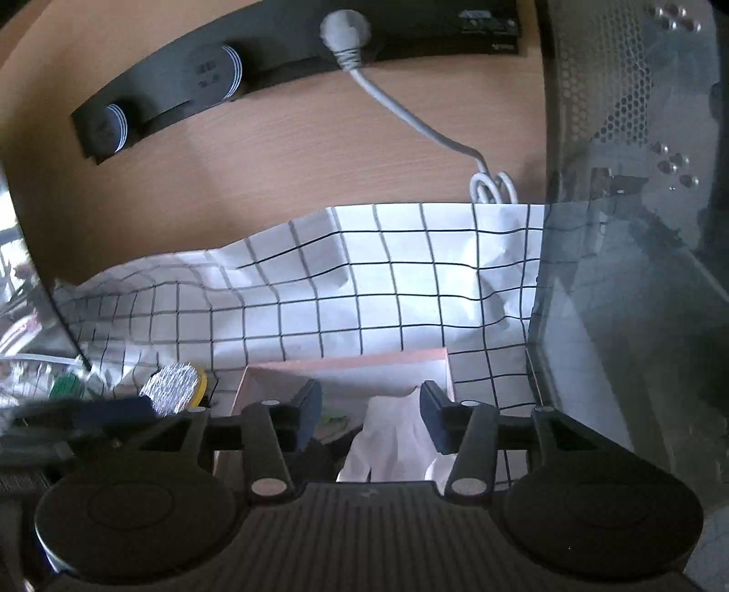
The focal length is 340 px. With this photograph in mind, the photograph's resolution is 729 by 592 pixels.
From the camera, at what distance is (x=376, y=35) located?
217 mm

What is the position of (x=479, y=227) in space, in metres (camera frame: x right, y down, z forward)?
(0.096, -0.076, 0.288)

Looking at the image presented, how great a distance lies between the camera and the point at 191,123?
286mm

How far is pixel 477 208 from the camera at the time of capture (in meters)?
0.275

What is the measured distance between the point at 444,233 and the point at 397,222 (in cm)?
4.8

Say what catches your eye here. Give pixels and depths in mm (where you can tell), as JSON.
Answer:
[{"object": "black power strip", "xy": [182, 90], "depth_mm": 247}, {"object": "pink open box", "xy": [346, 364], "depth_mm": 310}, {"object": "white black-checked cloth", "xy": [365, 282], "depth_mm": 385}, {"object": "glass-sided computer case", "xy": [638, 273]}, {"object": "crumpled white cloth", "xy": [391, 441], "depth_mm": 305}]

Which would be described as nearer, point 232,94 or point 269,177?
point 232,94

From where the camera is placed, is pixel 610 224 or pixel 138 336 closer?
pixel 610 224

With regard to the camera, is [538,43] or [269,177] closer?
[538,43]

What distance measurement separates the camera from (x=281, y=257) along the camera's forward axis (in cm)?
35.0

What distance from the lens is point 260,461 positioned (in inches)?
2.49

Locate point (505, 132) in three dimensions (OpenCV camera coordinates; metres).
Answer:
(0.126, -0.170, 0.273)

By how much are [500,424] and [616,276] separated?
0.152 m

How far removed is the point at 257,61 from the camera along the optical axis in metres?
0.235

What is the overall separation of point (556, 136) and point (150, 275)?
1.558 feet

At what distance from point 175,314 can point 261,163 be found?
0.228m

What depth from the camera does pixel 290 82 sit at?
0.263 metres

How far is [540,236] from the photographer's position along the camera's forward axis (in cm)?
27.3
